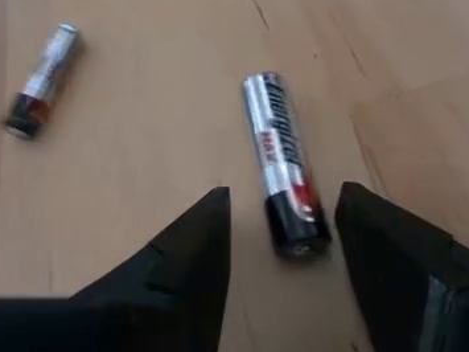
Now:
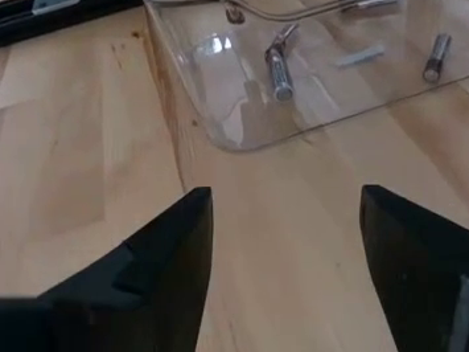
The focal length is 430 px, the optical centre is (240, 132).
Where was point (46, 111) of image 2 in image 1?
out of view
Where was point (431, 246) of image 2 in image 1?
on the gripper
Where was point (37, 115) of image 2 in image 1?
out of view
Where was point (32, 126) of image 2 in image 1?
out of view
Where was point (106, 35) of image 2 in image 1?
out of view
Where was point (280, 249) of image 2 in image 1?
out of view
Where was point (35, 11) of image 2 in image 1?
out of view
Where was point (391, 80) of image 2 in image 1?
out of view
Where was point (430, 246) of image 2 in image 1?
on the gripper
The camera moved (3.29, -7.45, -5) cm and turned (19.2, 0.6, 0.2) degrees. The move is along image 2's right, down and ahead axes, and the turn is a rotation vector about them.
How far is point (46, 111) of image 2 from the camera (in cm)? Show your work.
Same point in image 1: out of view, so can't triangulate
Depth: about 33.3 cm
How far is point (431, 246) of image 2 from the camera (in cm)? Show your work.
Same point in image 1: it moves with the camera, so can't triangulate
Depth: about 7.2 cm
